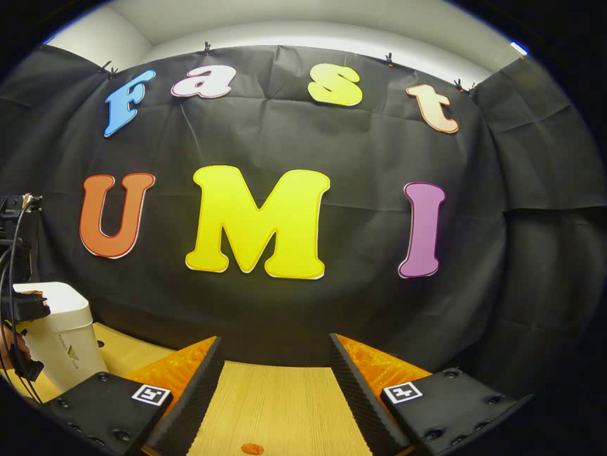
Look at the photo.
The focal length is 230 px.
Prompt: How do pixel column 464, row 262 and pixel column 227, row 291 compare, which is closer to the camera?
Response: pixel column 227, row 291

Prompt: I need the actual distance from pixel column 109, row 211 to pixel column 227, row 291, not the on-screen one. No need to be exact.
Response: 48 centimeters

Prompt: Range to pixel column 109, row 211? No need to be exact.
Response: 50 centimeters

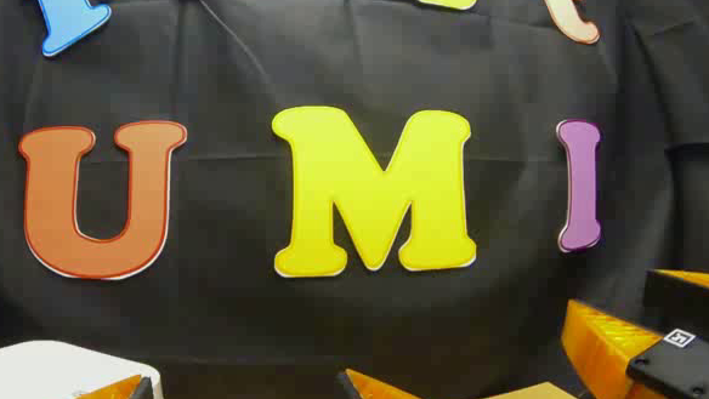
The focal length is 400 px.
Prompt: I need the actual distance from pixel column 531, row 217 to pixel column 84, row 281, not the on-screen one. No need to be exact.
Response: 81 centimeters

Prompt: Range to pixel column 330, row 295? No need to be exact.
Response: 60 centimeters

